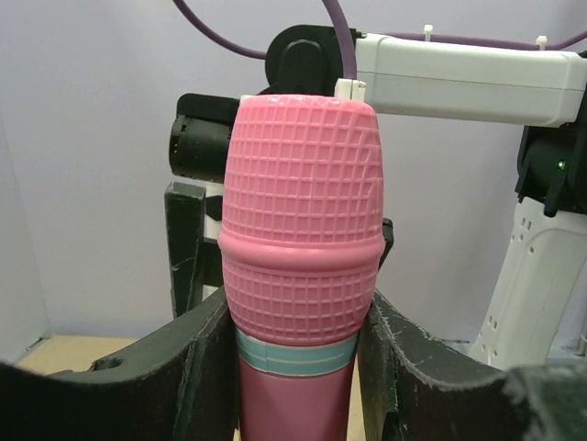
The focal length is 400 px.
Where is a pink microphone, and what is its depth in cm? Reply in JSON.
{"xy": [301, 243], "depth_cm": 9.6}
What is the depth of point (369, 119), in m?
0.100
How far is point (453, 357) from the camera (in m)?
0.075
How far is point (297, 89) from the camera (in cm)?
28.3
